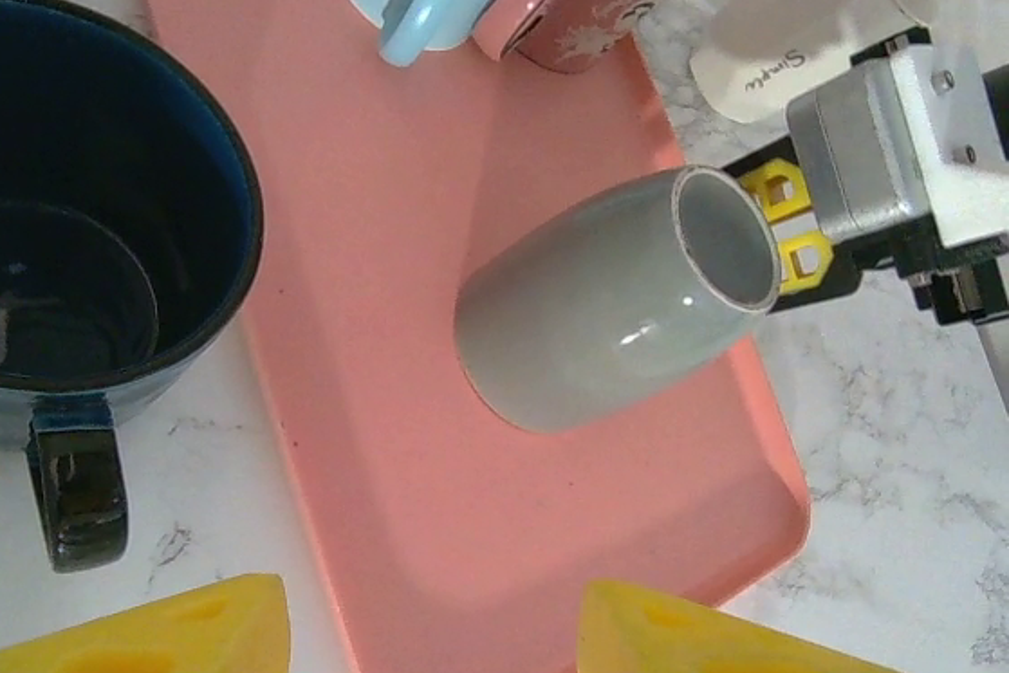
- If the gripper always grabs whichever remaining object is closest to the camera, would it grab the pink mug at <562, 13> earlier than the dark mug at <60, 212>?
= no
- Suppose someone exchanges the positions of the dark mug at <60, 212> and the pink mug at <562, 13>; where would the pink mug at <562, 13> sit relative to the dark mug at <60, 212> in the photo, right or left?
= left
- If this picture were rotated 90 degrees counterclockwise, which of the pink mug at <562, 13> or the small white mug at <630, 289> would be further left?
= the pink mug
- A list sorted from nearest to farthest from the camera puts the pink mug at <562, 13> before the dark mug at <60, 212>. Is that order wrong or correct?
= wrong
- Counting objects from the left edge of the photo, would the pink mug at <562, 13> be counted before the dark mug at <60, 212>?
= no
